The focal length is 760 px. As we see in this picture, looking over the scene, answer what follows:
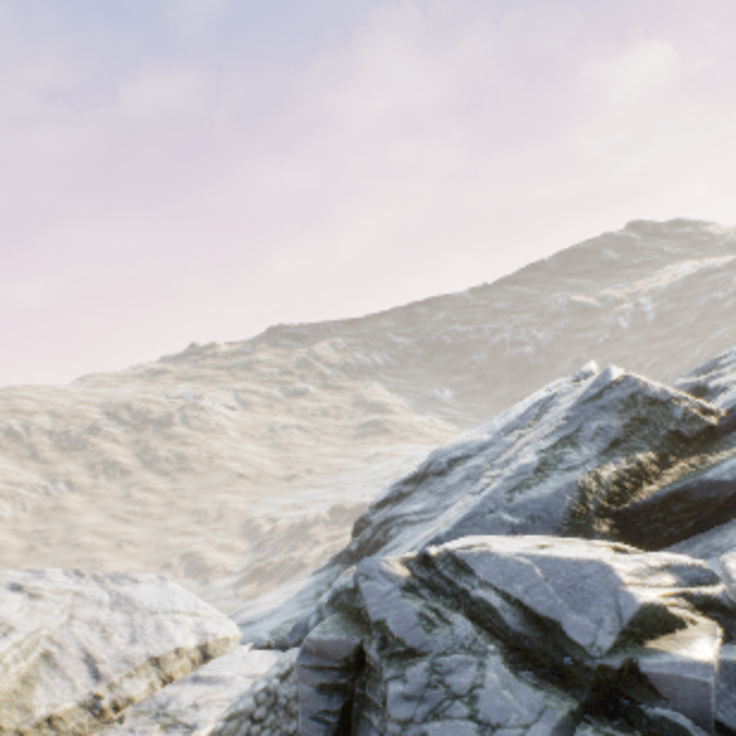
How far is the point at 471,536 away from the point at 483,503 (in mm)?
1450

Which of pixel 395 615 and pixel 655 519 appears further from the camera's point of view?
pixel 655 519

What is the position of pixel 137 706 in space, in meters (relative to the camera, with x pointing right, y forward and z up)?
(-4.59, 15.59, -6.95)

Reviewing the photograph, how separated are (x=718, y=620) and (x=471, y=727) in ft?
14.0

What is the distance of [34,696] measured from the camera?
16.1m

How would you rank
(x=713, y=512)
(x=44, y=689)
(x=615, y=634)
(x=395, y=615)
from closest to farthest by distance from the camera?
(x=615, y=634) < (x=395, y=615) < (x=713, y=512) < (x=44, y=689)

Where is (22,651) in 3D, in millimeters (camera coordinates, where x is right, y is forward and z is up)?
(-7467, 17306, -6342)

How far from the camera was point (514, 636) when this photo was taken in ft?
35.0

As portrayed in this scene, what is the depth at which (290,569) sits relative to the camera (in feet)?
250

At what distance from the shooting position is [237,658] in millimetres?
16661

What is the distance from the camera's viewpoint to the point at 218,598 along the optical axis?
77014mm

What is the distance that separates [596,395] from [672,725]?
9303mm

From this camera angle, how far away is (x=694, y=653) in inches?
373

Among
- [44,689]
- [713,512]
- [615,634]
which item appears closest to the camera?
[615,634]

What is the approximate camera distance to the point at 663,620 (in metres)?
10.3

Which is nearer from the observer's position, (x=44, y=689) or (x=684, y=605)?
(x=684, y=605)

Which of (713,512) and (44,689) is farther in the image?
(44,689)

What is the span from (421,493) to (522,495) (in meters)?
5.46

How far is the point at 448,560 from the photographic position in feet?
39.9

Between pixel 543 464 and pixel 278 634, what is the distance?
24.3 ft

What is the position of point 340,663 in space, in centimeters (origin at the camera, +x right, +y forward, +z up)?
(-39, 1201, -480)

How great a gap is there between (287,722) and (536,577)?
5739mm

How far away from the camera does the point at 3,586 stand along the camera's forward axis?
20774 millimetres
